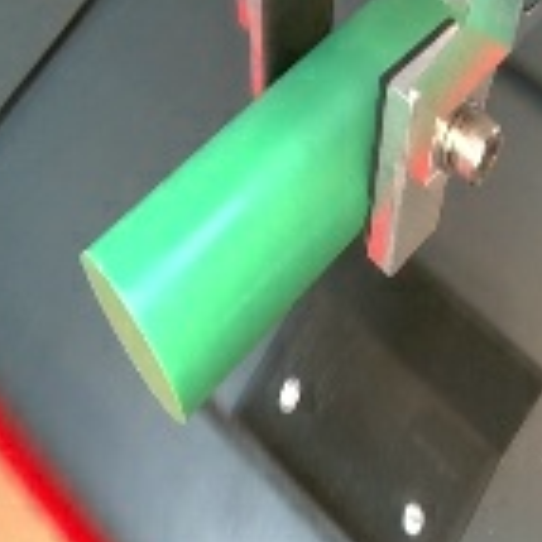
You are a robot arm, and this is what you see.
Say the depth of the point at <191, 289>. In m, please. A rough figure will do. 0.12 m
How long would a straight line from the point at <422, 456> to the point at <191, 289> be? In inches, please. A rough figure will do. 8 in
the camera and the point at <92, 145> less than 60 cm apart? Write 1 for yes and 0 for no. 1
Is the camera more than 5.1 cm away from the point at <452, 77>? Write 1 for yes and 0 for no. 1
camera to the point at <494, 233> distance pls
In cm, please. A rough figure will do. 32 cm
